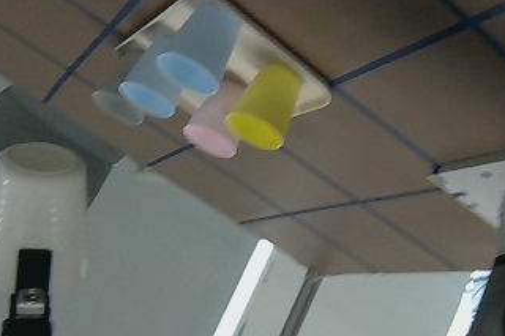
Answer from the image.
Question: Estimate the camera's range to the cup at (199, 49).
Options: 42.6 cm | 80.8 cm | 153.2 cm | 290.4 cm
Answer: 80.8 cm

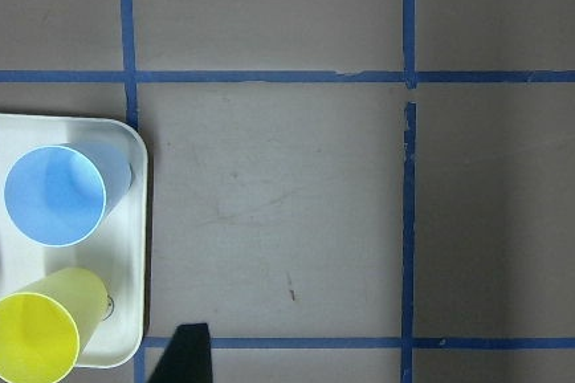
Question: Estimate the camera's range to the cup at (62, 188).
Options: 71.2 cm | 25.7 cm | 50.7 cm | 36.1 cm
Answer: 50.7 cm

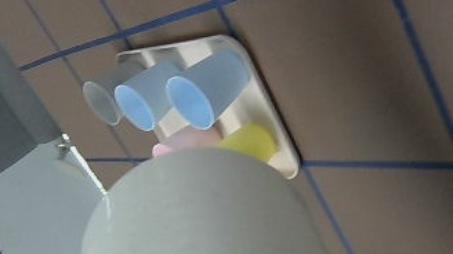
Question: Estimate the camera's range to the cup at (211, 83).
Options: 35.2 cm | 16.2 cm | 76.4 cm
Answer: 76.4 cm

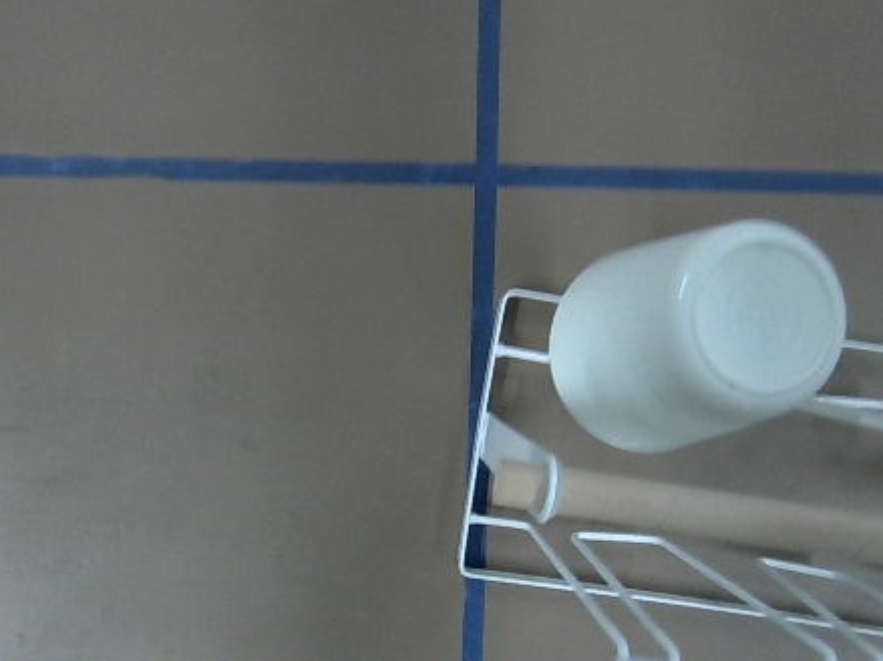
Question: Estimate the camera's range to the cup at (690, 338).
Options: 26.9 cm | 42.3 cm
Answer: 26.9 cm

